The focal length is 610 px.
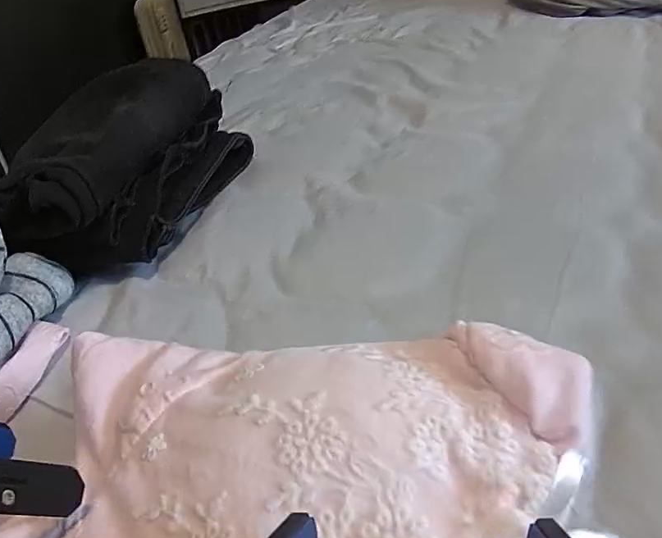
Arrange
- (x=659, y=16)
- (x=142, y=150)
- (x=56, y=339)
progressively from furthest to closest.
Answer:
(x=659, y=16), (x=142, y=150), (x=56, y=339)

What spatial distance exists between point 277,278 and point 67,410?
0.562 ft

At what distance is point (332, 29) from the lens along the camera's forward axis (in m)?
1.065

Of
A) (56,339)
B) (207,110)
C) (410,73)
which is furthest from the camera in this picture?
(410,73)

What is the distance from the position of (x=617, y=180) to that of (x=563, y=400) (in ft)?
0.997

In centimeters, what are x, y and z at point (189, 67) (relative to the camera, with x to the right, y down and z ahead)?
(-13.3, -18.7, 53.7)

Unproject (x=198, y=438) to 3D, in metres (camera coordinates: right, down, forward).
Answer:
(-0.053, 0.064, 0.229)

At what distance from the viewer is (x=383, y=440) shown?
206mm

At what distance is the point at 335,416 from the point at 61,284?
12.66 inches

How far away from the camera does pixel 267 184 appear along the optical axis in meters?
0.557

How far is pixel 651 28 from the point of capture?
2.676 ft

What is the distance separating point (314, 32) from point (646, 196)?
2.630 ft

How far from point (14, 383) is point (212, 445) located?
23.8 cm

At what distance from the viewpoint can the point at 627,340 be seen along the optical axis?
310 millimetres

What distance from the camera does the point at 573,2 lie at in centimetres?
91.2

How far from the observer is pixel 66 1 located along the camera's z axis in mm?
1794

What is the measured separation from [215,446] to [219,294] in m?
0.220

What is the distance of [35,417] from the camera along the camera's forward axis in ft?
1.246

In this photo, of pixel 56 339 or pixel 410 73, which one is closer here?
pixel 56 339

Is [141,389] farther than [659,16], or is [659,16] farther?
[659,16]

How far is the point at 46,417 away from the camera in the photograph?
0.377 meters

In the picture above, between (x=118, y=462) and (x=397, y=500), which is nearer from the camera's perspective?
(x=397, y=500)

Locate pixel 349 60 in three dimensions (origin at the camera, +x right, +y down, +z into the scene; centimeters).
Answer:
(1.9, -30.0, 84.7)
